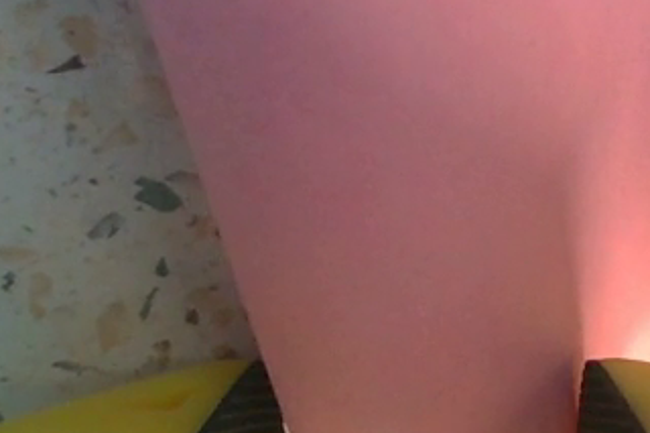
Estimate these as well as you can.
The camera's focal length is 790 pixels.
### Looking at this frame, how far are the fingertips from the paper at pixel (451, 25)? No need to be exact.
Something like 4 centimeters.

